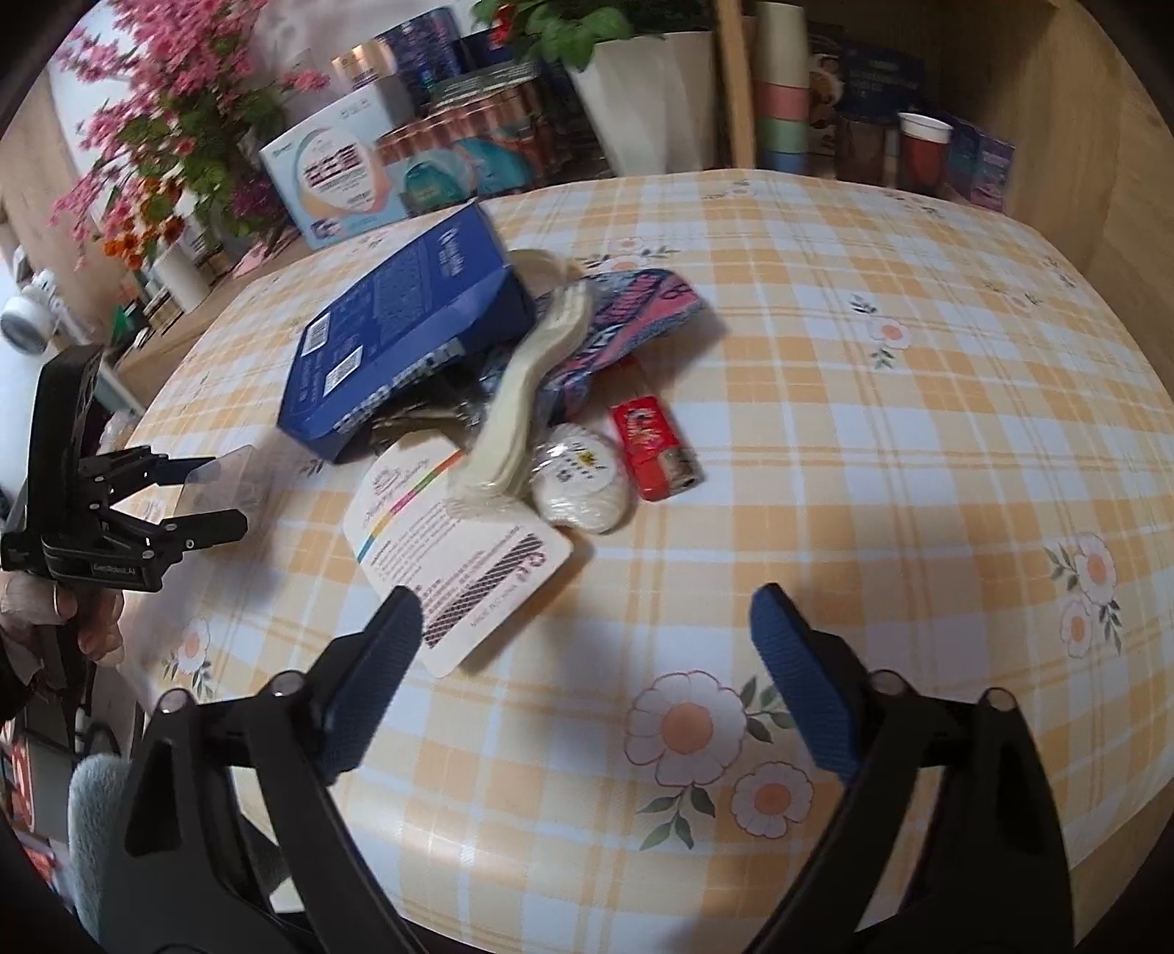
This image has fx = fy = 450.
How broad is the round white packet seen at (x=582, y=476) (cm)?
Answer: 4.1
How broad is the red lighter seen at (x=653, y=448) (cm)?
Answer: 2.4
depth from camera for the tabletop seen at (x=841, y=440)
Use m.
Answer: 0.174
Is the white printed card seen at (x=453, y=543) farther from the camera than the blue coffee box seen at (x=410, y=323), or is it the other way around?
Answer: blue coffee box
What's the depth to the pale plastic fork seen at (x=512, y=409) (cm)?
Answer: 17.4
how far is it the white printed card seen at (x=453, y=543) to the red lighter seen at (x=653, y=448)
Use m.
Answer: 0.086
